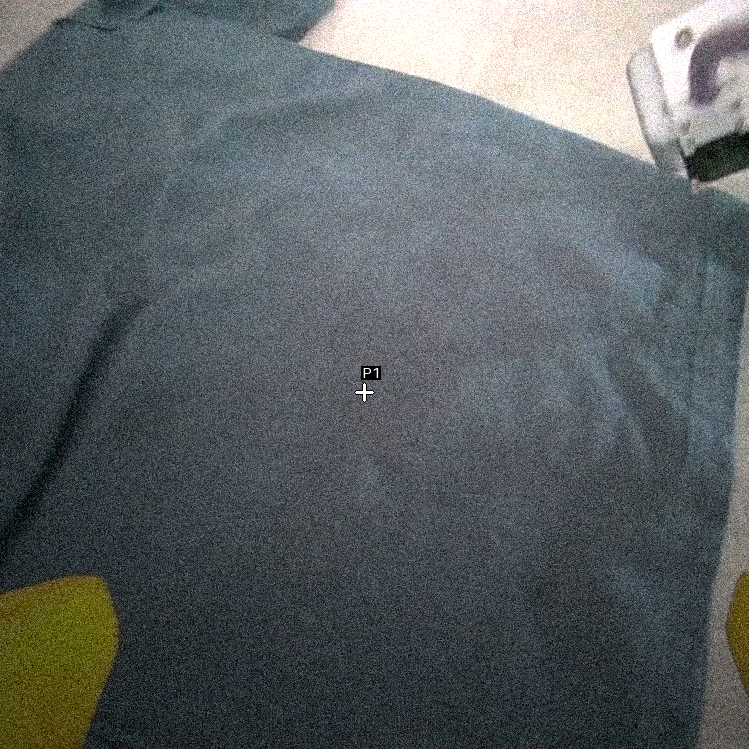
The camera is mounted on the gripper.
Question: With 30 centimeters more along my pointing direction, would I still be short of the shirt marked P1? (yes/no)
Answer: no

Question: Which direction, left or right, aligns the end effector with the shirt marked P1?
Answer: left

